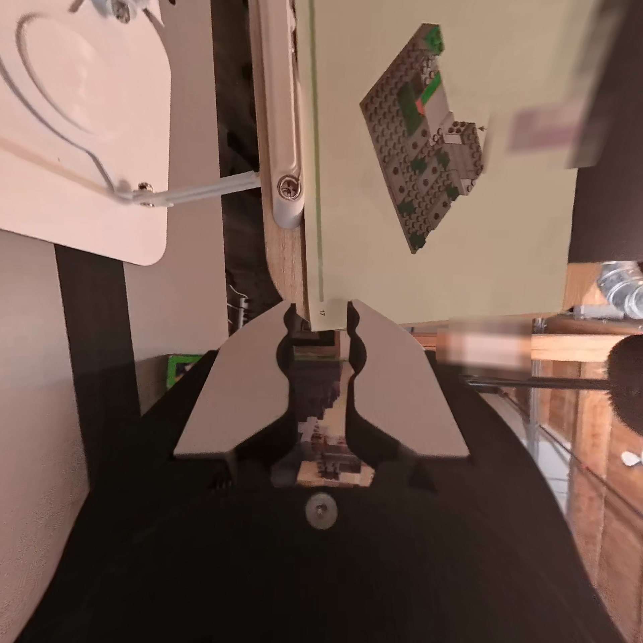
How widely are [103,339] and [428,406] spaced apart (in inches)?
9.62

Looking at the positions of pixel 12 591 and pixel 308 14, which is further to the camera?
pixel 12 591

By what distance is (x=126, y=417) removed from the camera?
23.2cm

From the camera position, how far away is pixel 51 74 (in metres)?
0.169

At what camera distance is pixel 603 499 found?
127.66 inches

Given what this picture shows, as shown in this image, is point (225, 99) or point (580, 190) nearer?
point (580, 190)

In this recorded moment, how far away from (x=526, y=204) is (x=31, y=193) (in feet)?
1.006

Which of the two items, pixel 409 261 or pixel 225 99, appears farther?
pixel 225 99

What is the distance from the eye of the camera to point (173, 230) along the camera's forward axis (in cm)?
28.2

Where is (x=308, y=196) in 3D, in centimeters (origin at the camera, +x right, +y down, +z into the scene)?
(-0.7, -6.5, 14.0)

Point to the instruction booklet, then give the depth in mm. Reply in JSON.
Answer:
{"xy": [400, 243], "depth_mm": 155}

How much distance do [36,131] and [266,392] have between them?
0.232m

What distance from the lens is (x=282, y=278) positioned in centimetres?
15.5

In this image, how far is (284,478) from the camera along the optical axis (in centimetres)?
24.4

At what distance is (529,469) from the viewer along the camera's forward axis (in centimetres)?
6.0

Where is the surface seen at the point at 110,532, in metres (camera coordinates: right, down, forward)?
(-0.039, 0.039, 0.050)

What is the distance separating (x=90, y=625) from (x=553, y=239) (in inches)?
9.82

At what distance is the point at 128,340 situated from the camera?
0.763 feet
